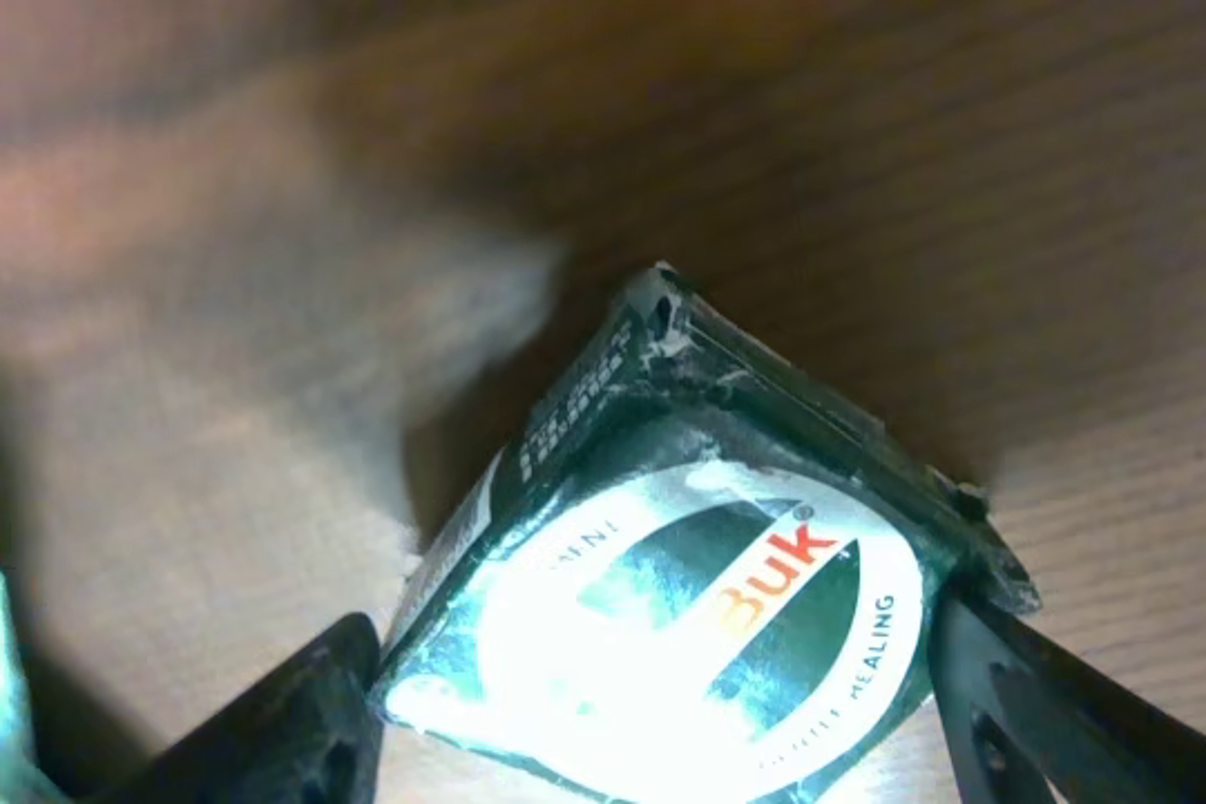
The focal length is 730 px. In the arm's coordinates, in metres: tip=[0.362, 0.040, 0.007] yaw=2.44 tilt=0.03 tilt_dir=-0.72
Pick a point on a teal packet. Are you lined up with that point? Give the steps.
Teal packet: at (700, 548)
Going straight down, the gripper lands at: (639, 664)
Gap right in the image ≈ 0.007 m
Gap up in the image ≈ 0.023 m
Image right, in the arm's axes = (cos(yaw), sin(yaw)) = (cos(2.44), sin(2.44)) = (-0.764, 0.645)
Image up, in the arm's axes = (-sin(yaw), cos(yaw)) = (-0.645, -0.764)
Move = gap right × image right + gap up × image up = 0.007 × (-0.764, 0.645) + 0.023 × (-0.645, -0.764) = (-0.020, -0.013) m
New position = tip + move = (0.362, 0.040) + (-0.020, -0.013) = (0.342, 0.027) m
Distance to move = √((-0.020)² + (-0.013)²) = 0.024 m
Lined up (within 0.02 m)? 0.024 ≥ 0.02, so no
